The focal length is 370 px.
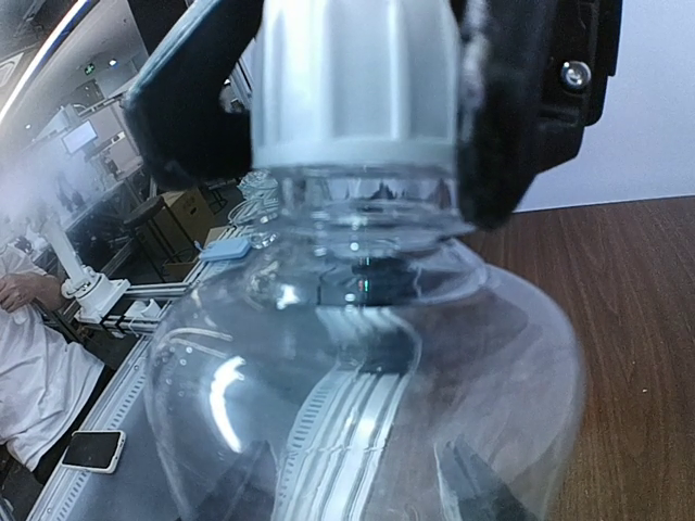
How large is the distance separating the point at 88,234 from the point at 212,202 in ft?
4.13

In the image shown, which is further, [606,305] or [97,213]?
[97,213]

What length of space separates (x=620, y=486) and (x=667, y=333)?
198 millimetres

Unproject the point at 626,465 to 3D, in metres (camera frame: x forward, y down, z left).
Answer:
(0.243, 0.196, -0.259)

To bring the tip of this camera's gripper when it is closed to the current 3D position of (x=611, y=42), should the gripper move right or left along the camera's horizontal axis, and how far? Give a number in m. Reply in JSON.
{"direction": "right", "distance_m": 0.072}

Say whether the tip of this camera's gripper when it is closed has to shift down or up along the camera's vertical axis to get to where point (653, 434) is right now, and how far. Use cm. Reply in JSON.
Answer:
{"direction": "down", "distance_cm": 12.0}

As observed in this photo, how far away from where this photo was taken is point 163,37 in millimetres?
615

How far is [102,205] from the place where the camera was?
9.162ft

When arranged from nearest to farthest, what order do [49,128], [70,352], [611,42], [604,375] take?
[611,42]
[604,375]
[70,352]
[49,128]

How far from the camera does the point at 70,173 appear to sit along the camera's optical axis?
2566 millimetres

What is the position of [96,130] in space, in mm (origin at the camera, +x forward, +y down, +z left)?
(2685, -1175, 2362)

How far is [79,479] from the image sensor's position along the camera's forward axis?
424 mm

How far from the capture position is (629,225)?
47.6cm

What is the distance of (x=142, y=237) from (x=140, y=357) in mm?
2021

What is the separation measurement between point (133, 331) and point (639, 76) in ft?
3.64

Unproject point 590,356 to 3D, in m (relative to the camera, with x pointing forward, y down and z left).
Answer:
(0.352, 0.112, -0.271)

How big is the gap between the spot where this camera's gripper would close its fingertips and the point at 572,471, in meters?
0.31

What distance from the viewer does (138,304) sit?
813 mm

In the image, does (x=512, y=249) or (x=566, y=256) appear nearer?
(x=566, y=256)

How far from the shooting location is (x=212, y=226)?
2848mm

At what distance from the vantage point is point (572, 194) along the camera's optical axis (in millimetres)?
594

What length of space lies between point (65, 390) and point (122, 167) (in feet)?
9.68

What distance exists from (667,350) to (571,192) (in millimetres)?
367

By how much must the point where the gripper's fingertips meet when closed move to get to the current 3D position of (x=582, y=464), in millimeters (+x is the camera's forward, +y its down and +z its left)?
(174, 141, -217)

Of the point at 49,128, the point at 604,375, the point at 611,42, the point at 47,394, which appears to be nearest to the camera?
the point at 611,42

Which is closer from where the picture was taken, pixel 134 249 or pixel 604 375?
pixel 604 375

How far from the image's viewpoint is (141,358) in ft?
2.10
